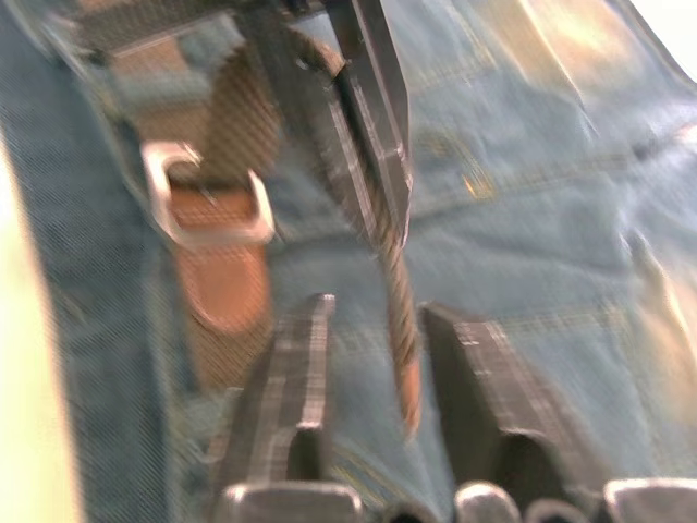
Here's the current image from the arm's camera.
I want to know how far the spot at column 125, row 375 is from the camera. 14.8 centimeters.
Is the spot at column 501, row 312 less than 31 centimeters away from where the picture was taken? Yep.
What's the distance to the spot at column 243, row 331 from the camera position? 15.9 centimeters.
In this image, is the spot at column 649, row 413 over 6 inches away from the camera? Yep.
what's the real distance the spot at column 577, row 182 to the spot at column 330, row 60 21.1 centimeters.
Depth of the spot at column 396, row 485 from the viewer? 16.9 centimeters.
